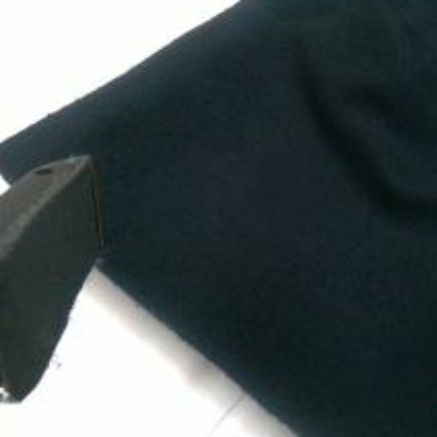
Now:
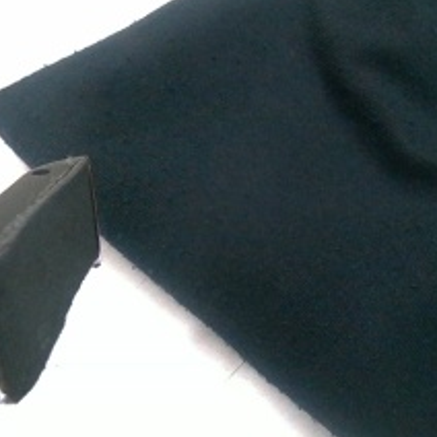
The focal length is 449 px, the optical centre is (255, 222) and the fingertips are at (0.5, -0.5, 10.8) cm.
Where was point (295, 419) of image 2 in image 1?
out of view
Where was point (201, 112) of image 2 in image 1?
[197, 153]
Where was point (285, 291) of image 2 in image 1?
[281, 328]
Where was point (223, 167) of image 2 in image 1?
[220, 207]
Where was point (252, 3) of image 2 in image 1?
[243, 43]
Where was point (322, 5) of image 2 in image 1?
[309, 45]
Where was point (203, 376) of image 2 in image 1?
[200, 413]
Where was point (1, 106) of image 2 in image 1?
[7, 154]
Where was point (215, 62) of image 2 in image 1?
[209, 104]
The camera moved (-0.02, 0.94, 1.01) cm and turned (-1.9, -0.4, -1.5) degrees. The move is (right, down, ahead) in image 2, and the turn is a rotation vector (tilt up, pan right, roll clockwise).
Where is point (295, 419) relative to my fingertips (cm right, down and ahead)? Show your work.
Match in image 1: out of view, so can't triangulate
Depth by eye ≈ 16.8 cm
Right of the camera = (x - centre x) · depth / focal length = (295 - 255) · 16.8 / 449 = 1.5 cm
Down from the camera = (y - centre y) · depth / focal length = (419 - 222) · 16.8 / 449 = 7.4 cm
Offset = (right, down, depth) - fingertips = (1.5, 7.4, 16.8) - (0.5, -0.5, 10.8) = (1.0, 7.9, 6.0) cm
Between the fingers? no
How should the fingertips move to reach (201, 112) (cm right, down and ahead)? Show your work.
Match in image 1: (197, 153)
Lens distortion: small
With the camera's turn undone = (197, 153) rotated by (1.9, 0.4, 1.5) degrees = (202, 136)
Parallax in y = 136 - 112 = 24 px
Pixels from centre = 136 - 222 = -86 px
Depth = (focal length · move down - pixels from centre · move ahead) / parallax = (449 · 0.94 - (-86) · 1.01) / 24 = (422.06 - (-86.86)) / 24 = 508.92 / 24 = 21.2 cm
Right of the camera = (x - centre x) · depth / focal length = (201 - 255) · 21.2 / 449 = -2.5 cm
Down from the camera = (y - centre y) · depth / focal length = (112 - 222) · 21.2 / 449 = -5.2 cm
Offset = (right, down, depth) - fingertips = (-2.5, -5.2, 21.2) - (0.5, -0.5, 10.8) = (-3.0, -4.7, 10.4) cm
Between the fingers? no
